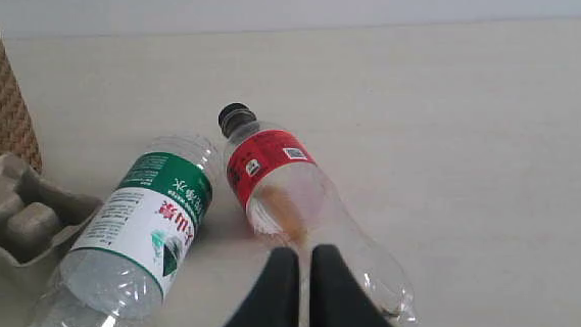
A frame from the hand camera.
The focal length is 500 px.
Measured along the approach axis, the fingertips are short of the green-and-white label bottle at (x=134, y=241) by 16.0 cm.
